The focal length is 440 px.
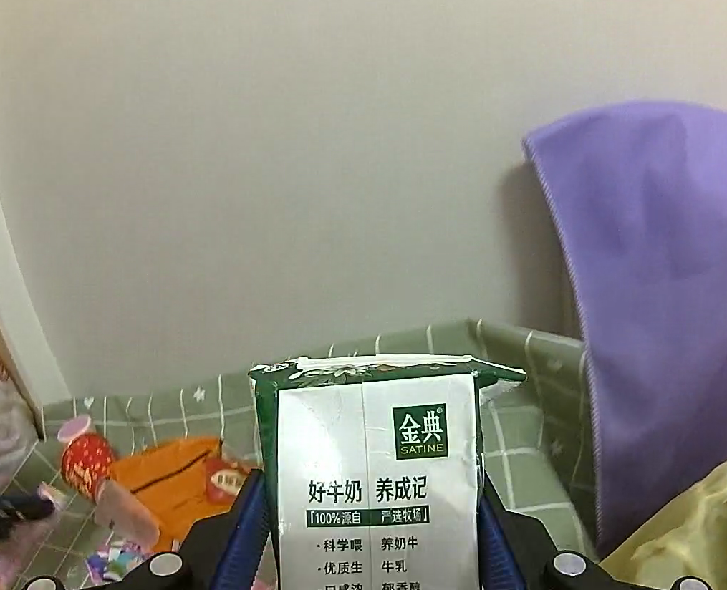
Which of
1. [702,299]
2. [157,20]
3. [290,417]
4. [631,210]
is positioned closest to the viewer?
[290,417]

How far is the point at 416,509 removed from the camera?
93 mm

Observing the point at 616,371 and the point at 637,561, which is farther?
the point at 616,371

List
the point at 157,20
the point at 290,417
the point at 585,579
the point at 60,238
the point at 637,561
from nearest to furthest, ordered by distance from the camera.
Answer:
the point at 585,579 → the point at 290,417 → the point at 637,561 → the point at 157,20 → the point at 60,238

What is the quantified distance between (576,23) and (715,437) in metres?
0.338

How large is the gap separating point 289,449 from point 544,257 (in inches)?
13.00

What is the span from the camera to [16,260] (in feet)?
1.446

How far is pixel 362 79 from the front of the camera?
0.335 m

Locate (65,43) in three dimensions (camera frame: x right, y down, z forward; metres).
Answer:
(-0.306, -0.282, 0.332)

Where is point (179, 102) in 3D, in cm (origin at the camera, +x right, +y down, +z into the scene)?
(-16.5, -18.2, 35.6)

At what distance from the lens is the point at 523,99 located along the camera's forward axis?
322 mm

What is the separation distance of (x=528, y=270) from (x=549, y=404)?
0.390 feet

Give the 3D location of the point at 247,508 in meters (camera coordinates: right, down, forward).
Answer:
(-0.027, 0.049, 0.092)

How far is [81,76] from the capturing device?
1.142 feet

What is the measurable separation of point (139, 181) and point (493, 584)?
43.7 cm

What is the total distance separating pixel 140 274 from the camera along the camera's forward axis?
0.429 meters

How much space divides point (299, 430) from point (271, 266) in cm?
31.8

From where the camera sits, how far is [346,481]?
9.7cm

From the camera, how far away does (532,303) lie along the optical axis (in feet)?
1.270

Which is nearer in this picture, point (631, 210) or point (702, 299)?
point (702, 299)

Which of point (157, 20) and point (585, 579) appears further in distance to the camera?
point (157, 20)

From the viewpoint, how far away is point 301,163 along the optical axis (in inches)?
14.54

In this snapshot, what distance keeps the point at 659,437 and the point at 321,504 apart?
0.848 ft
